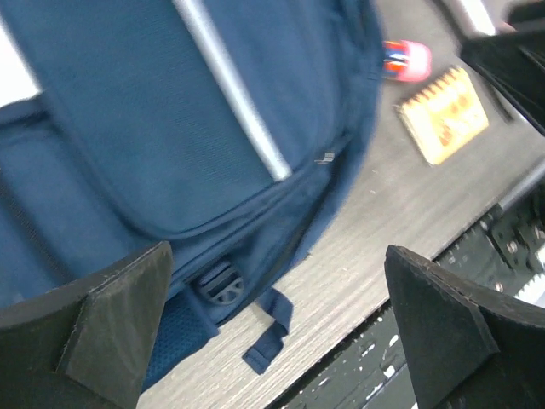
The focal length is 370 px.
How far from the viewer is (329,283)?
392 mm

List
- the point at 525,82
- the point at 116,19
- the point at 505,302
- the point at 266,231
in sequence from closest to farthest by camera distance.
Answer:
1. the point at 505,302
2. the point at 525,82
3. the point at 116,19
4. the point at 266,231

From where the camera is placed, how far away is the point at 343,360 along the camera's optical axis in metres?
0.39

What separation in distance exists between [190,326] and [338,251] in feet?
0.65

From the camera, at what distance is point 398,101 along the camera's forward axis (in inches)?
17.12

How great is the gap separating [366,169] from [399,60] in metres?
0.12

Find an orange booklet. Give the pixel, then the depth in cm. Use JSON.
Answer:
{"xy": [444, 115], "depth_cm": 44.1}

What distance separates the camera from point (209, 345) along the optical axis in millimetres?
353

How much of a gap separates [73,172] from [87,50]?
0.08 m

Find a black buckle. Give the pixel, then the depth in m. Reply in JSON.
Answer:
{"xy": [220, 285], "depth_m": 0.264}

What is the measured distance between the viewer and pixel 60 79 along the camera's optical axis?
0.23 meters

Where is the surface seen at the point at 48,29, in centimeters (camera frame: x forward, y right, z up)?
(22.5, -13.6, 10.6)

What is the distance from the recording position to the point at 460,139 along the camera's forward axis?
450 mm

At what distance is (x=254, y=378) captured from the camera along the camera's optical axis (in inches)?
14.28

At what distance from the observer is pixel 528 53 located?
0.20 metres

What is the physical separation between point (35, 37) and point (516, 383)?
0.917 ft

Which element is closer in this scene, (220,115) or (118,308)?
(118,308)

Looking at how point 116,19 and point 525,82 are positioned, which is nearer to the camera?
point 525,82

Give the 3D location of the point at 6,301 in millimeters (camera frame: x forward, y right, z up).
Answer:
(212, -152, -55)
